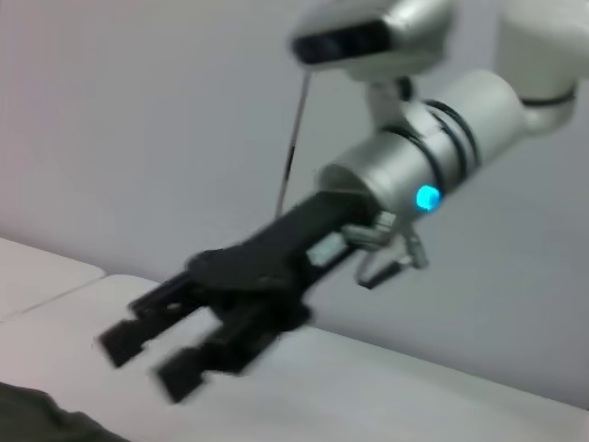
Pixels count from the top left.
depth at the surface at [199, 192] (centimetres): 82.7
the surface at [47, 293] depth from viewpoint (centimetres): 73.8
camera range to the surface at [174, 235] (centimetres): 84.2
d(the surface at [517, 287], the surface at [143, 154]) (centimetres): 45.1
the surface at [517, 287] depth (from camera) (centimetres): 77.1
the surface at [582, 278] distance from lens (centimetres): 75.8
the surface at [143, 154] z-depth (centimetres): 83.4
